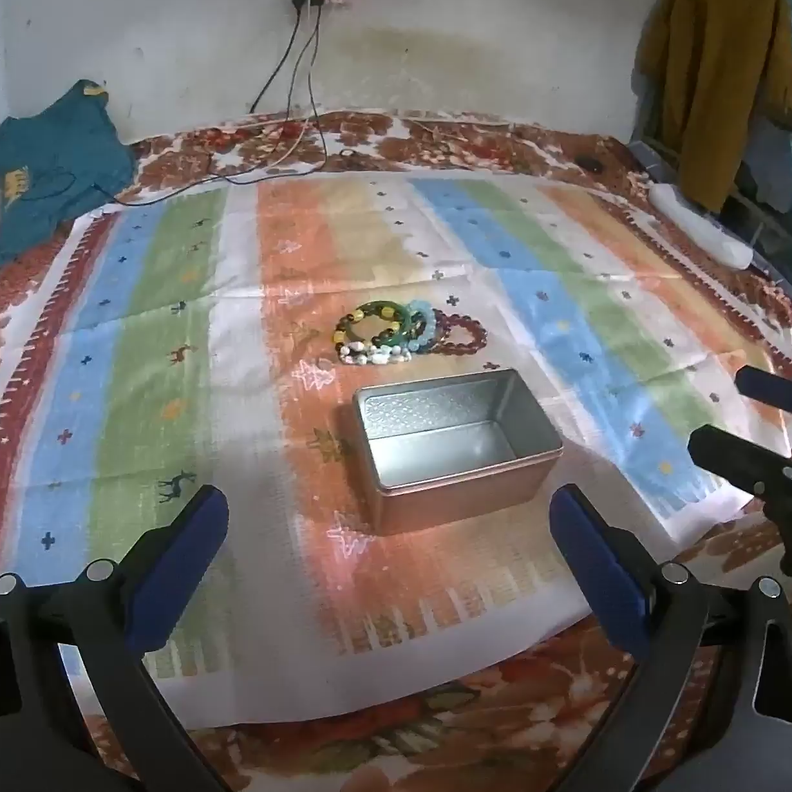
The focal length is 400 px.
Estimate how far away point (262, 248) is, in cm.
54.1
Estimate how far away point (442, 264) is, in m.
0.54
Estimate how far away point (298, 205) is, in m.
0.64
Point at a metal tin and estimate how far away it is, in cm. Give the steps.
Pixel: (451, 447)
Edge pixels: (449, 377), (471, 515)
Apparent size = √((471 - 449)² + (515 - 377)²) = 140 px
True size ≈ 11.1 cm
Depth = focal length · true size / apparent size = 400 · 11.1 / 140 = 31.7 cm
